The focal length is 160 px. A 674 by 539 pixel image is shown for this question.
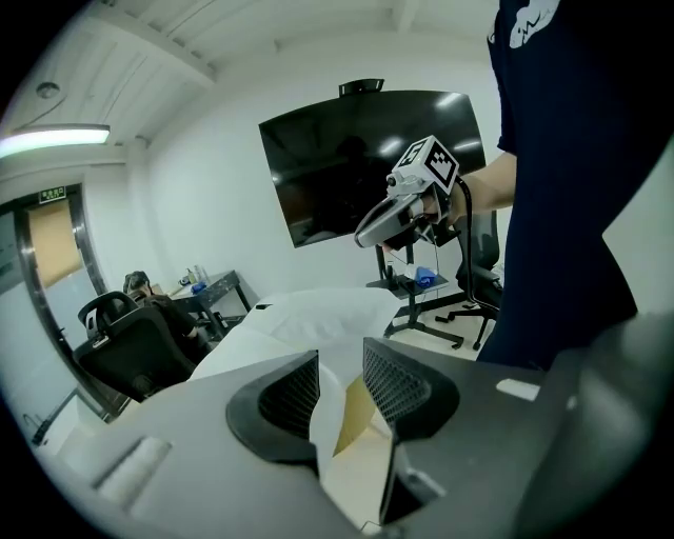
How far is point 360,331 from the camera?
15.40 inches

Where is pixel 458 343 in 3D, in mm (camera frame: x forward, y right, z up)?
(946, 886, -587)

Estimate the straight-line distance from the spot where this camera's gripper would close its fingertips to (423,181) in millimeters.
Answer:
219

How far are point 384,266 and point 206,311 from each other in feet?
4.56

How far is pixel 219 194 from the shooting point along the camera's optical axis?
3.805 feet

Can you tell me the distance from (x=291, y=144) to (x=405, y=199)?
74.4cm

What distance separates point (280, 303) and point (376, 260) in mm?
961

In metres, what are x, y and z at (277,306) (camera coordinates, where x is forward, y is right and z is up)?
(0.438, -0.180, -0.122)

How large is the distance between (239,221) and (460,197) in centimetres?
151.5

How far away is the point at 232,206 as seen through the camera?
1197 mm

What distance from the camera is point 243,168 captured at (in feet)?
3.54

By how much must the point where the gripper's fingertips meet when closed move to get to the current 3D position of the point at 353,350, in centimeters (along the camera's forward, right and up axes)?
(22.5, 2.4, -14.0)

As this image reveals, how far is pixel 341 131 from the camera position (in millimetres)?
615

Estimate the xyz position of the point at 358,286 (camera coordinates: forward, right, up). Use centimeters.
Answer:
(136.8, 16.8, -19.1)

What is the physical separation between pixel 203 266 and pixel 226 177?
3.289 feet

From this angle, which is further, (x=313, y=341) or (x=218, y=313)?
(x=218, y=313)

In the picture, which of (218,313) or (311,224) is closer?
(311,224)

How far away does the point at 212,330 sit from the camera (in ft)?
4.37

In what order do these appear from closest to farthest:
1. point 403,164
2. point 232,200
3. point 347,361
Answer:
point 403,164
point 347,361
point 232,200

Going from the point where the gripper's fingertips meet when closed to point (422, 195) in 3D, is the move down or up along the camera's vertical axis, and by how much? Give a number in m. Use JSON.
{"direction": "up", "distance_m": 0.147}

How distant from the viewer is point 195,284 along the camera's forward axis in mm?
1054

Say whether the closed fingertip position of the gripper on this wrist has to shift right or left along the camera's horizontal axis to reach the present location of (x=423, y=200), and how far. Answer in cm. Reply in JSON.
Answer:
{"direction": "right", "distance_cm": 10.6}

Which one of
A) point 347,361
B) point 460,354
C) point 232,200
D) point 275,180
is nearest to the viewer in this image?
point 347,361

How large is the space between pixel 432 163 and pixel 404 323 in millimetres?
1321

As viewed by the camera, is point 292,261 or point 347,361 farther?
point 292,261

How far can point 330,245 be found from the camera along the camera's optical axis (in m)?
1.26

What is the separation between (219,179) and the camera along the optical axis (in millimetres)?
1114
